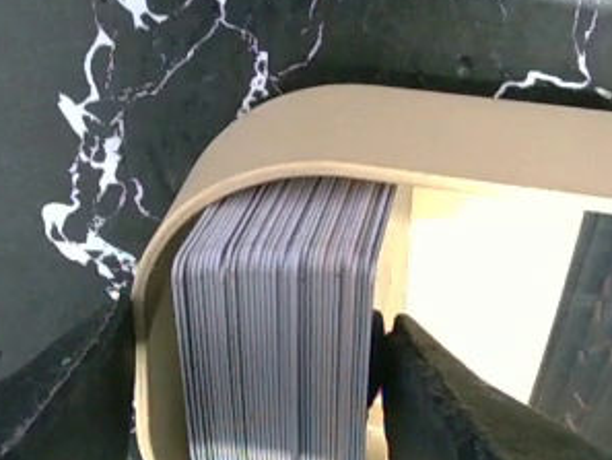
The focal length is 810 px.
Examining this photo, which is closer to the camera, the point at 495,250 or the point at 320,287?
the point at 320,287

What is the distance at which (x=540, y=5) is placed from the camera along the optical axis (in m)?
0.150

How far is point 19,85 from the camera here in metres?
0.172

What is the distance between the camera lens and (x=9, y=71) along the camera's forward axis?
0.559 ft

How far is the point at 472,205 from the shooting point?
171 mm

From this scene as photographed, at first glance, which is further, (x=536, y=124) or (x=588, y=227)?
(x=588, y=227)

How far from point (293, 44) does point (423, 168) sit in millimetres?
50

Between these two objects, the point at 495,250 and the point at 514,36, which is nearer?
the point at 514,36

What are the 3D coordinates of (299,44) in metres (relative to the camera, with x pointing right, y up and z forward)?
(-0.001, 0.037, 0.160)

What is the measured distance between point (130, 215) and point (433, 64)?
0.077 m

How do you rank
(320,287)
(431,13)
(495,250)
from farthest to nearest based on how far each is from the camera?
(495,250) → (431,13) → (320,287)

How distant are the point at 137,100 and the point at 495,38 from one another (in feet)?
0.243

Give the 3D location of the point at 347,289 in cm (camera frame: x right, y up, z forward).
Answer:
(0.6, -0.9, 12.1)

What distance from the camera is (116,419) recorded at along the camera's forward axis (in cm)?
12.0

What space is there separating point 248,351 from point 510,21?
0.079 meters

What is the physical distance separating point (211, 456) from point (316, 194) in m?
0.050

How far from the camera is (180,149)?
0.577 ft

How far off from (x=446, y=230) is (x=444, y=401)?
0.079 m

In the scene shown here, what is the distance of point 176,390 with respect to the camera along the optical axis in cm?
15.3

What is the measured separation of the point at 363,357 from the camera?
0.415 feet

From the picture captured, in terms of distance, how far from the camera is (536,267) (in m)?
0.178

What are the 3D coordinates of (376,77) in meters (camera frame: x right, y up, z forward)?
(0.014, 0.030, 0.162)

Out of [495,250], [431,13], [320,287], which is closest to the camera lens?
[320,287]
